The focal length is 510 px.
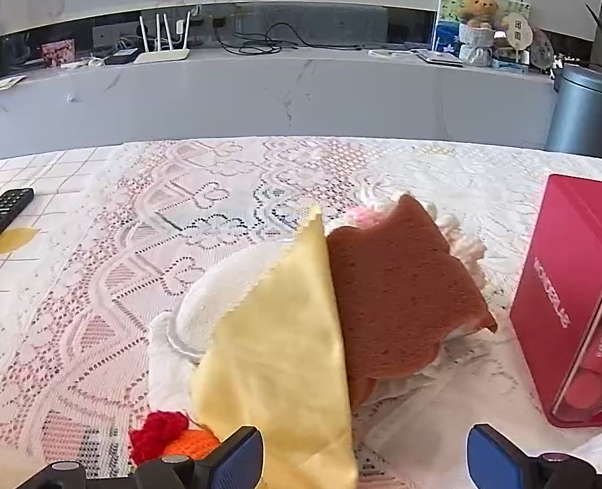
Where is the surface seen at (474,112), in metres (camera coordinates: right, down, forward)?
(0.640, -0.520, 1.800)

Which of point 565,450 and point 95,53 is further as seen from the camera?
point 95,53

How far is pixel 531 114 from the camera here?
1.794 m

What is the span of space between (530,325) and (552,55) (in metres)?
1.950

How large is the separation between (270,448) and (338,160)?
419mm

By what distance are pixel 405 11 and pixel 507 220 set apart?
1.645 m

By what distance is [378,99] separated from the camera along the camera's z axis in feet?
5.831

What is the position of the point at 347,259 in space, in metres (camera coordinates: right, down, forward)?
(0.021, 0.007, 0.232)

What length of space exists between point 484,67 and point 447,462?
1.844 metres

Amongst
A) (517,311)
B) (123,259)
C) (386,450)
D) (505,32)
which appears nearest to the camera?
(386,450)

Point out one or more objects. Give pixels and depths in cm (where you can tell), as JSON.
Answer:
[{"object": "yellow cloth", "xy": [289, 371], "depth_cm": 23.5}, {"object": "brown sponge", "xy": [403, 297], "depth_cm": 21.9}, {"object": "lace tablecloth", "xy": [201, 203]}]

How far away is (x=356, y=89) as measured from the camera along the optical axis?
175.6 centimetres

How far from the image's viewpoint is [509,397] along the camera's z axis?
287 millimetres

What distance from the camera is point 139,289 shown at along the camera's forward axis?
38.7cm

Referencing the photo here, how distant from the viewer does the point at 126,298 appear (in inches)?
14.76

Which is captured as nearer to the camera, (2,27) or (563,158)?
(563,158)

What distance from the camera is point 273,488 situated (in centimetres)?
23.3

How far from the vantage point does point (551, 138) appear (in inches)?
68.86
